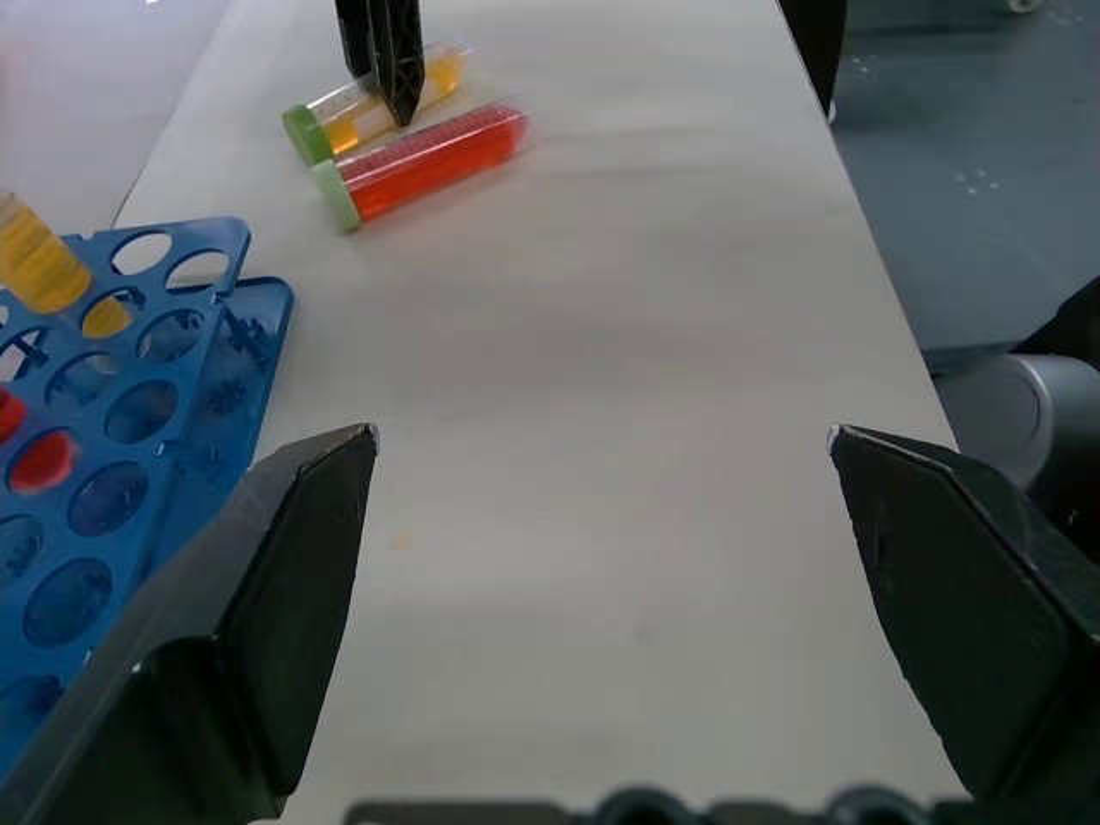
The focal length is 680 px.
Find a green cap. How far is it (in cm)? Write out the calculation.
Pixel: (327, 176)
Opposite edges: (320, 163), (352, 227)
Apparent span = √((352 - 320)² + (227 - 163)²) = 72 px
Actual span ≈ 3.4 cm
Depth = focal length · actual span / apparent span = 680 · 3.4 / 72 = 32.1 cm
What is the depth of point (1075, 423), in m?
0.320
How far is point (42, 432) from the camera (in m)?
0.237
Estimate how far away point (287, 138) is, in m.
0.399
